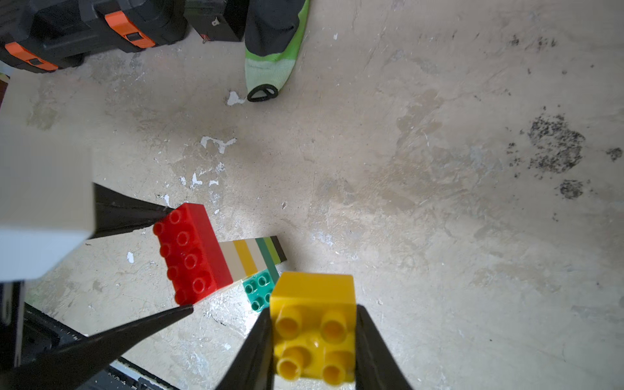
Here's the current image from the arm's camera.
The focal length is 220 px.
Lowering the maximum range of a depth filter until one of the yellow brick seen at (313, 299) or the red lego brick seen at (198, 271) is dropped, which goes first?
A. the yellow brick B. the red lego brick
B

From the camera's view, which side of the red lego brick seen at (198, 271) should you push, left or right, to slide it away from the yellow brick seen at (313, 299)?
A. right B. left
A

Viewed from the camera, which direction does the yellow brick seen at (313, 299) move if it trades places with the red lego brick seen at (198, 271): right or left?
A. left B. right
A

